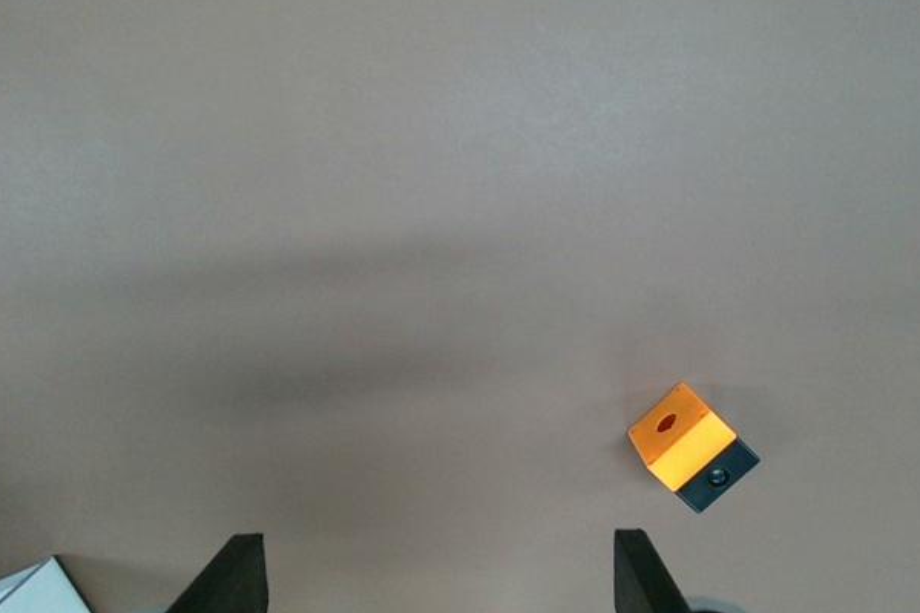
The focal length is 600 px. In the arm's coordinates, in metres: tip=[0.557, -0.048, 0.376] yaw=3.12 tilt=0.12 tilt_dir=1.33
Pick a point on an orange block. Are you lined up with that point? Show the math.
Orange block: at (681, 439)
Spot straight below the gripper: (473, 295)
Offset right in the image ≈ 0.172 m
Offset up in the image ≈ -0.109 m
Image right, in the arm's axes = (cos(yaw), sin(yaw)) = (cos(3.12), sin(3.12)) = (-1.000, 0.022)
Image up, in the arm's axes = (-sin(yaw), cos(yaw)) = (-0.022, -1.000)
Move = offset right × image right + offset up × image up = 0.172 × (-1.000, 0.022) + (-0.109) × (-0.022, -1.000) = (-0.170, 0.113) m
New position = tip + move = (0.557, -0.048) + (-0.170, 0.113) = (0.387, 0.065) m
Length of the move = √((-0.170)² + 0.113²) = 0.204 m
Lined up (within 0.02 m)? 0.204 ≥ 0.02, so no
